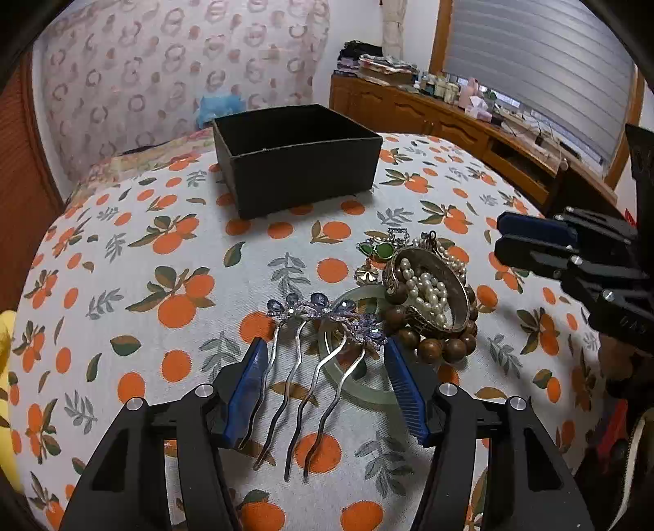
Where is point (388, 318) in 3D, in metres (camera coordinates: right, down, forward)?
(0.034, 0.022, 0.133)

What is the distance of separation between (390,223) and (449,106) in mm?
1544

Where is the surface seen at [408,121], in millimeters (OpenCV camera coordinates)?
(517, -998, 1313)

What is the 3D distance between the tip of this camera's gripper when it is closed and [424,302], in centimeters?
6.2

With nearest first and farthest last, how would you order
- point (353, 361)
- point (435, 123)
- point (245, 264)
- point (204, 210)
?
point (353, 361) → point (245, 264) → point (204, 210) → point (435, 123)

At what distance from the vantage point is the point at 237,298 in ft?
0.478

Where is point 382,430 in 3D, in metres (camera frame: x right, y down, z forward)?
(0.028, 0.075, 0.106)

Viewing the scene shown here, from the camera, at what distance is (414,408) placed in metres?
0.073

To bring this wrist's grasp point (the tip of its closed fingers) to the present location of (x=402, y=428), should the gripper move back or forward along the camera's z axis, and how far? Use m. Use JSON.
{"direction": "back", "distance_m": 0.024}

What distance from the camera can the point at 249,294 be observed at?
14.9 centimetres

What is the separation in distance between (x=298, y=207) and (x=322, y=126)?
130 mm

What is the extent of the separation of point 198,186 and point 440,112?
144.9cm

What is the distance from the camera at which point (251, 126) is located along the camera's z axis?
9.21 inches

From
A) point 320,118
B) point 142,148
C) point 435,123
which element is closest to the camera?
point 320,118

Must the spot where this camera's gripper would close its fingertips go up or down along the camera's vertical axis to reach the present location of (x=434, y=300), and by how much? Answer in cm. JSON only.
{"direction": "up", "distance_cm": 2.1}

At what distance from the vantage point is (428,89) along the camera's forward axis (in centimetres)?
131.6

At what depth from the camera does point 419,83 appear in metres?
1.314

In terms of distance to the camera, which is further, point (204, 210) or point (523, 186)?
point (523, 186)

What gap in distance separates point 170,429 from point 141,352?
0.082m

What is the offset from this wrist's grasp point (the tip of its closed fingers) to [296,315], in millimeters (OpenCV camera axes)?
(-15, -15, 1)

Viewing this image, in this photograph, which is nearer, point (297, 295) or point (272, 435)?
point (272, 435)

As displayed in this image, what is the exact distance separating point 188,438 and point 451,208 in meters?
0.276

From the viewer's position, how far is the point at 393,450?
0.323ft

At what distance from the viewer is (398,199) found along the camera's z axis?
230 millimetres

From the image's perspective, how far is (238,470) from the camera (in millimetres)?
86

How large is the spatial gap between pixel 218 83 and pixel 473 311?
2129 millimetres

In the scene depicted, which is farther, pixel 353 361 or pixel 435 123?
pixel 435 123
